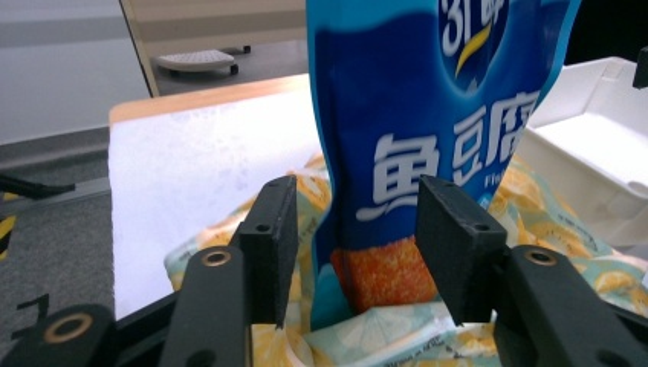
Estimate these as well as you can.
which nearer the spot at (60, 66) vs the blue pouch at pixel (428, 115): The blue pouch at pixel (428, 115)
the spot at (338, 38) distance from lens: 11.0 cm
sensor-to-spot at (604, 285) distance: 18.5 cm
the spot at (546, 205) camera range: 23.4 cm
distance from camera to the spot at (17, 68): 111.2 cm
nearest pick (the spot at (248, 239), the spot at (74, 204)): The spot at (248, 239)
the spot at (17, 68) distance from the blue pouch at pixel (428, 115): 149.7 cm
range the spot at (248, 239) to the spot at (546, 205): 23.7 cm
